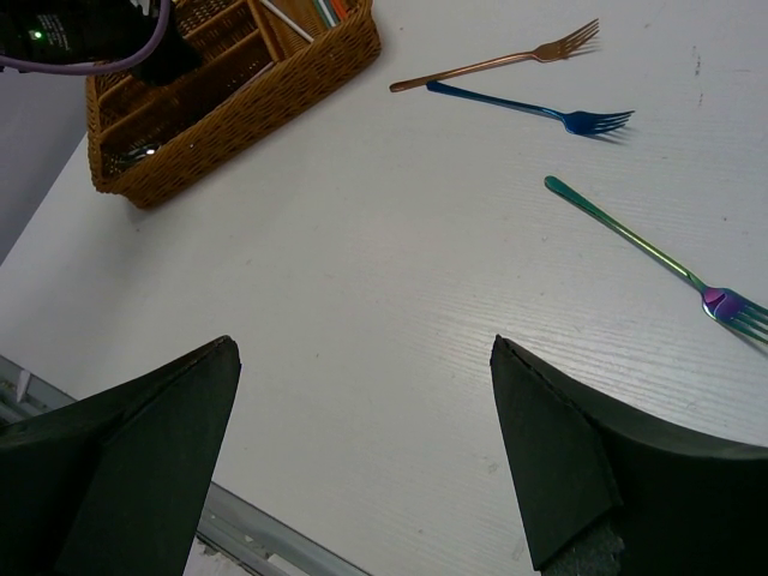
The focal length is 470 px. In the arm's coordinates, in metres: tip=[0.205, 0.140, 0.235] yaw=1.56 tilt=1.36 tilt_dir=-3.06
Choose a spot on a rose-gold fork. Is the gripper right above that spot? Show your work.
Rose-gold fork: pixel (553, 51)
Spot straight below the gripper: (492, 447)
Error right in the picture ≈ 0.095 m
Error up in the picture ≈ 0.365 m
Picture right, in the arm's axes = (cos(yaw), sin(yaw)) = (cos(1.56), sin(1.56)) = (0.011, 1.000)
Picture up, in the arm's axes = (-sin(yaw), cos(yaw)) = (-1.000, 0.011)
Move = error right × picture right + error up × picture up = 0.095 × (0.011, 1.000) + 0.365 × (-1.000, 0.011) = (-0.364, 0.099) m
Target = tip + move = (0.205, 0.140) + (-0.364, 0.099) = (-0.159, 0.239) m
Length of the move = √((-0.364)² + 0.099²) = 0.377 m
Lined up (within 0.02 m)? 0.377 ≥ 0.02, so no
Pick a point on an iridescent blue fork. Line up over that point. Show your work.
Iridescent blue fork: pixel (737, 312)
Spot straight below the gripper: (492, 447)
Error right in the picture ≈ 0.170 m
Error up in the picture ≈ 0.078 m
Picture right, in the arm's axes = (cos(yaw), sin(yaw)) = (cos(1.56), sin(1.56)) = (0.011, 1.000)
Picture up, in the arm's axes = (-sin(yaw), cos(yaw)) = (-1.000, 0.011)
Move = error right × picture right + error up × picture up = 0.170 × (0.011, 1.000) + 0.078 × (-1.000, 0.011) = (-0.076, 0.171) m
Target = tip + move = (0.205, 0.140) + (-0.076, 0.171) = (0.129, 0.311) m
Length of the move = √((-0.076)² + 0.171²) = 0.187 m
Lined up already (within 0.02 m)? 0.187 ≥ 0.02, so no
